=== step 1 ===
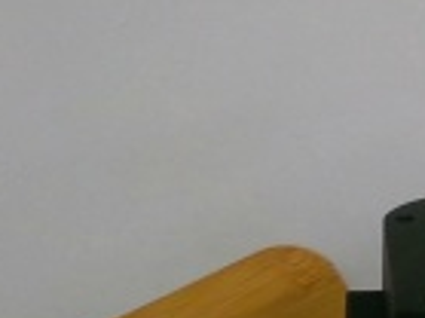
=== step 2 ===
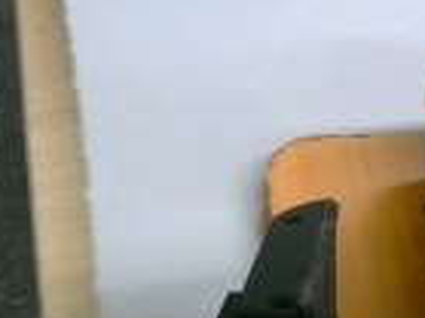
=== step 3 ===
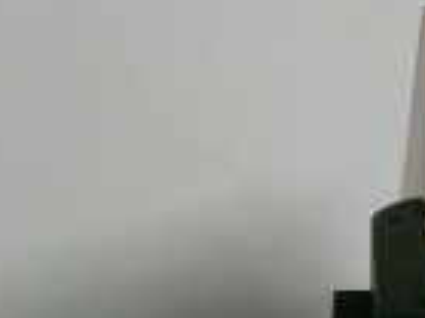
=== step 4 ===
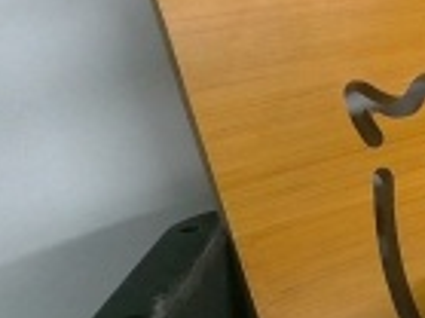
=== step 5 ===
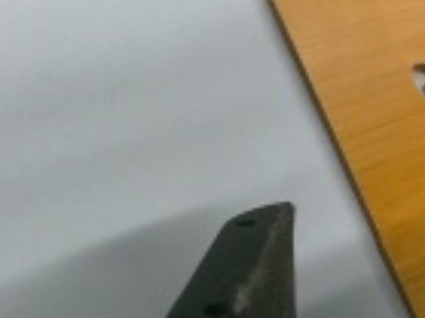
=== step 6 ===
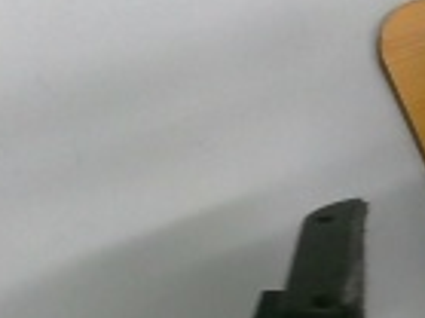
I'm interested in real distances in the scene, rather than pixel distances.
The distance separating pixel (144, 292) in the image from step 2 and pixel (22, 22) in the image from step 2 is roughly eleven centimetres.
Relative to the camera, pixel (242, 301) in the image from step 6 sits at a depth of fifteen centimetres.
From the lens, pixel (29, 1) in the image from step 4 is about twelve centimetres away.
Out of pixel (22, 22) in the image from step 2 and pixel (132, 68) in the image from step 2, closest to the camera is pixel (132, 68) in the image from step 2.
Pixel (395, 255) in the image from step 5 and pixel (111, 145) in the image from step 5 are six centimetres apart.
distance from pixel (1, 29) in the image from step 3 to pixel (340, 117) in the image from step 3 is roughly fourteen centimetres
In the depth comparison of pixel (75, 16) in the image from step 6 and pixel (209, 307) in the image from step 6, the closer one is pixel (209, 307) in the image from step 6.
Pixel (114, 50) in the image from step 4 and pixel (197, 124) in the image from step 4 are four centimetres apart.
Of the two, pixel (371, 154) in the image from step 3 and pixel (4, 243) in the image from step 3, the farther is pixel (371, 154) in the image from step 3.
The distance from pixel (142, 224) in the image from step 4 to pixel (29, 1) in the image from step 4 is four centimetres.
